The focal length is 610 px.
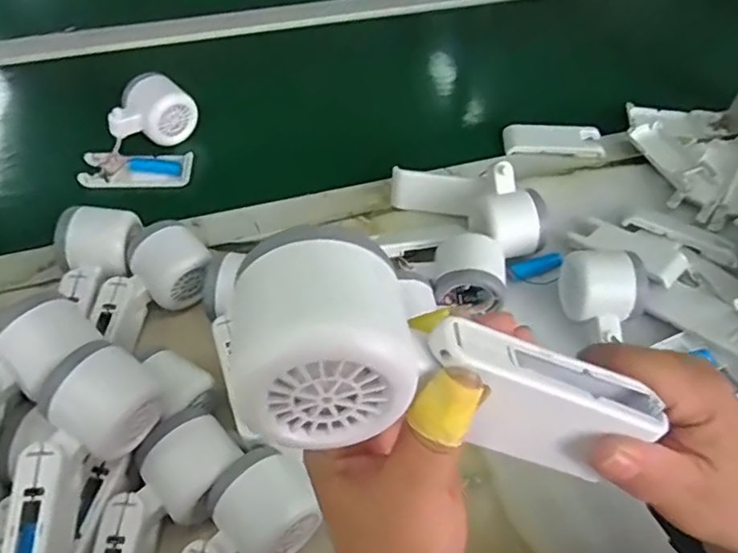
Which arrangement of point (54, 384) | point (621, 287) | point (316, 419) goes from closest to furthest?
point (316, 419) < point (54, 384) < point (621, 287)

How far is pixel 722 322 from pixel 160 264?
0.452 metres

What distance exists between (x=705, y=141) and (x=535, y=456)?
0.547m

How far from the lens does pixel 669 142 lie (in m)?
0.644

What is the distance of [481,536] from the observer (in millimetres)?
409

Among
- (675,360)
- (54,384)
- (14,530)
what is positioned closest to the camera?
(675,360)

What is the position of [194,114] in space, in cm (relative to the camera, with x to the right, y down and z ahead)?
(-17.7, -16.4, 61.7)

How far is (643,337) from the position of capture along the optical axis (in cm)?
51.6

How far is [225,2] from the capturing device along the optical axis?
138.3 centimetres

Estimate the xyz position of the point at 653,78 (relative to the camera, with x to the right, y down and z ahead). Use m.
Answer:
(0.375, -0.261, 0.803)

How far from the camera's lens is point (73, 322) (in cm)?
40.4

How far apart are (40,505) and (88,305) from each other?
17.0 cm

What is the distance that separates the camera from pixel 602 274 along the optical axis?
1.605 ft

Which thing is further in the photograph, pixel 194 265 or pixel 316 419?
pixel 194 265

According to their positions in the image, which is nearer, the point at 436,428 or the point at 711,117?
the point at 436,428

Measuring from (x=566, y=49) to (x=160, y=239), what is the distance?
28.29 inches

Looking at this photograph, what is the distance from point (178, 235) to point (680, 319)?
417 mm

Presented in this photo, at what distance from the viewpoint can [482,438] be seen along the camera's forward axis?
0.763 feet

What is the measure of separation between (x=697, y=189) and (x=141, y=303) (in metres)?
0.522

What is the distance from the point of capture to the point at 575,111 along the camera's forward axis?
997mm

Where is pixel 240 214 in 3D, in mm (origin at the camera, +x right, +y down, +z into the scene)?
(-120, -58, 570)

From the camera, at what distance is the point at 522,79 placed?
1056mm

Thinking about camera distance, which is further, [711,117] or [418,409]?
[711,117]
